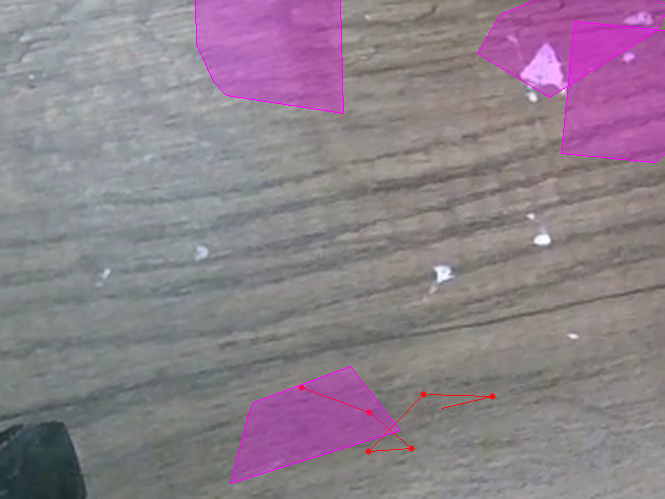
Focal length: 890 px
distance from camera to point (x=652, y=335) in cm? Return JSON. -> {"estimate_cm": 25.7}
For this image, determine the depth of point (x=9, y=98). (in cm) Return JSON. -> {"estimate_cm": 26.9}
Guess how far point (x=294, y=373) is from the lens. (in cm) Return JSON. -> {"estimate_cm": 25.0}
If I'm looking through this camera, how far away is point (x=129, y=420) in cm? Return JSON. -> {"estimate_cm": 24.5}
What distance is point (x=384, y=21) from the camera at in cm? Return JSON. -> {"estimate_cm": 28.3}
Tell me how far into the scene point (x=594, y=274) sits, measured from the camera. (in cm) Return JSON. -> {"estimate_cm": 26.2}
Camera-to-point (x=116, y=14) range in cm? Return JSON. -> {"estimate_cm": 27.9}
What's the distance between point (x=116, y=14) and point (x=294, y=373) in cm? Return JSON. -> {"estimate_cm": 12.3}
